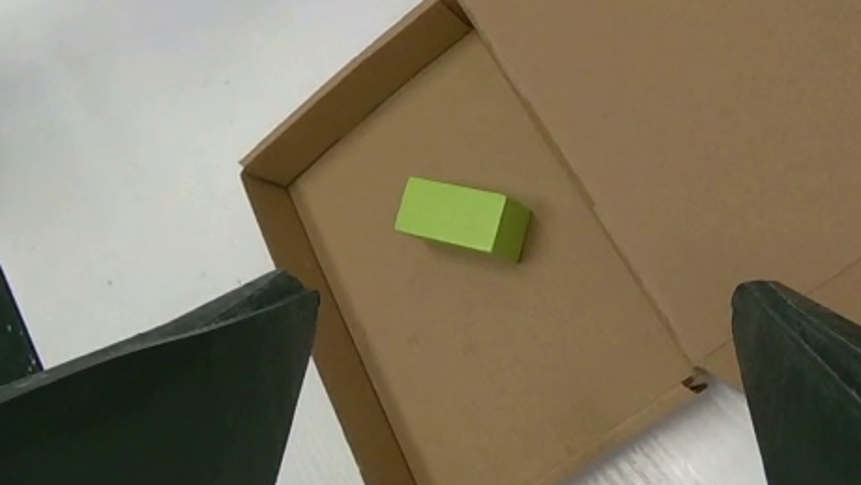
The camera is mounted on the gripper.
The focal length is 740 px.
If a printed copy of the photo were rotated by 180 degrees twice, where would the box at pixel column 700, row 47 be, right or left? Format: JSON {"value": "right"}
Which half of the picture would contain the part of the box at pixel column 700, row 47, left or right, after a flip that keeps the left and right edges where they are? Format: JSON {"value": "right"}
